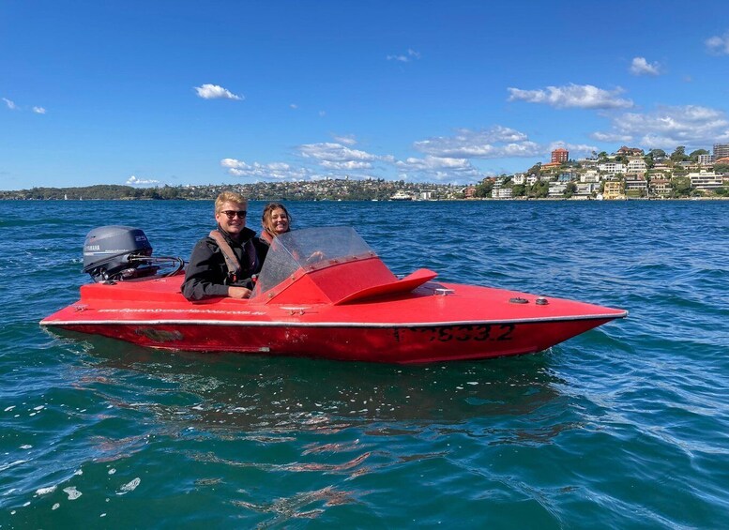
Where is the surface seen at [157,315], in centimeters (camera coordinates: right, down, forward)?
(-263, 64, 663)

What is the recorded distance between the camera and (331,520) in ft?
10.7

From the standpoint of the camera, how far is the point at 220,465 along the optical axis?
12.9 feet

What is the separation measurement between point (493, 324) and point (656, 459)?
1.94 metres

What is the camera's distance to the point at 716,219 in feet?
125

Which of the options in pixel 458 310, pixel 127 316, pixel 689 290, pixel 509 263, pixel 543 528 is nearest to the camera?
pixel 543 528

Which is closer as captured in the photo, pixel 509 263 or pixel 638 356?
pixel 638 356

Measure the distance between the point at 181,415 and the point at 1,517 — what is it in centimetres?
169

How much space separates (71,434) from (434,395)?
10.8 feet

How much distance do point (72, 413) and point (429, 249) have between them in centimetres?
1473

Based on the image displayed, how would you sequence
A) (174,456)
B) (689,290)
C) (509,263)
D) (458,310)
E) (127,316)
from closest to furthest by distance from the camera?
1. (174,456)
2. (458,310)
3. (127,316)
4. (689,290)
5. (509,263)

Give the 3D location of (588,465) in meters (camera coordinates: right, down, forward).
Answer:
(1.67, 1.49, 3.89)

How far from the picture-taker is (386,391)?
536 centimetres

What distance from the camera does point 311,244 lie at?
21.5ft

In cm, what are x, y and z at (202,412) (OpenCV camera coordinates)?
(-154, 139, 495)

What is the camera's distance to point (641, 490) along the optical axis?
11.6ft

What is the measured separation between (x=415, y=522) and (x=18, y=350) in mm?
5971

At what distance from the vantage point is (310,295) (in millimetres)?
6191

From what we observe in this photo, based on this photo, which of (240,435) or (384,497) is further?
(240,435)

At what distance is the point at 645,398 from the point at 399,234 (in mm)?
21921

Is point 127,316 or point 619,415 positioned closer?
point 619,415

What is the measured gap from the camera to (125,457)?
4.04 meters

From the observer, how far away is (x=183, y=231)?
27.1 m
